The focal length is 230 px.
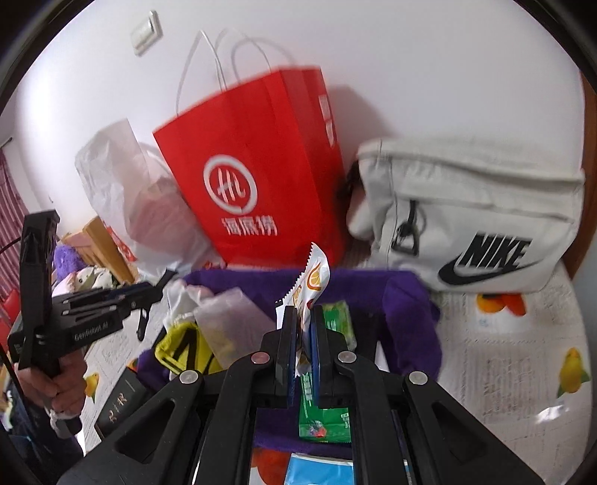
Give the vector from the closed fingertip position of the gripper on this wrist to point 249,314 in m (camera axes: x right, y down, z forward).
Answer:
(-0.070, 0.040, 0.150)

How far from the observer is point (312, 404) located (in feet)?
0.558

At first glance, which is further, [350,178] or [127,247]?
[127,247]

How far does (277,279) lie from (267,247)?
0.050 m

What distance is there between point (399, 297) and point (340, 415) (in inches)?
5.32

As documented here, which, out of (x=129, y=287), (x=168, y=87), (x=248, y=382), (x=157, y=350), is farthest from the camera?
(x=168, y=87)

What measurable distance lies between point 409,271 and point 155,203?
406 mm

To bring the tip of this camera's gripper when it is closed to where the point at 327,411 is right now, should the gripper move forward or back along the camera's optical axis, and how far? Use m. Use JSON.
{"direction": "forward", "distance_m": 0.033}

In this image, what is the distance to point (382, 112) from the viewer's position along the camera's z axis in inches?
10.53

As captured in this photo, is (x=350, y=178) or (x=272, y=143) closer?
(x=272, y=143)

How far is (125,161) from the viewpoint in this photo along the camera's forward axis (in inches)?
10.46

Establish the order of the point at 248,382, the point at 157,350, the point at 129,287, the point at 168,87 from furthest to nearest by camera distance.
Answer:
the point at 168,87, the point at 157,350, the point at 129,287, the point at 248,382

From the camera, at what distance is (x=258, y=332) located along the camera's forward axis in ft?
0.855

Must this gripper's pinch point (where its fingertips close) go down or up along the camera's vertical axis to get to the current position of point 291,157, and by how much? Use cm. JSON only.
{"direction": "up", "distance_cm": 13.8}

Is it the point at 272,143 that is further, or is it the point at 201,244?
the point at 201,244

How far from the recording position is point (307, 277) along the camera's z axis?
12.2 centimetres

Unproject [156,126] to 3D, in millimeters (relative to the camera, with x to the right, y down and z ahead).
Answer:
(-324, -281, 372)

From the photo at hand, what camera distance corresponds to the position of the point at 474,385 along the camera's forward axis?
16.0 centimetres

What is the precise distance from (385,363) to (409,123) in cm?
30.7

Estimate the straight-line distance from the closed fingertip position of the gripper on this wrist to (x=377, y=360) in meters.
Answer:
0.109

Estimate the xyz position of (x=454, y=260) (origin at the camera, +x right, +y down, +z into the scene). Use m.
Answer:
(0.166, 0.007, 0.213)

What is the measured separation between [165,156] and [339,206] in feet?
0.898

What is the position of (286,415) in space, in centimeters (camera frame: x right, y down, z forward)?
(-1.7, 16.6, 19.3)

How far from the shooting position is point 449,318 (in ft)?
0.759

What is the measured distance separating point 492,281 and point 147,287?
0.387 metres

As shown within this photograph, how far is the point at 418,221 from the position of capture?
8.82 inches

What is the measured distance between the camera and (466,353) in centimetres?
19.0
